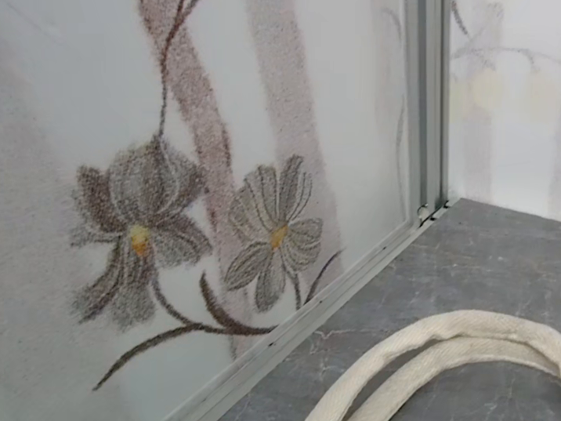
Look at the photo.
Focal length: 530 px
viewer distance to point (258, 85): 16 inches
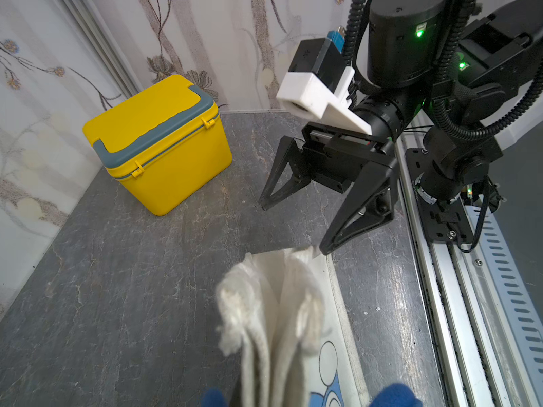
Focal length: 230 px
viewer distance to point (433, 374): 12 inches
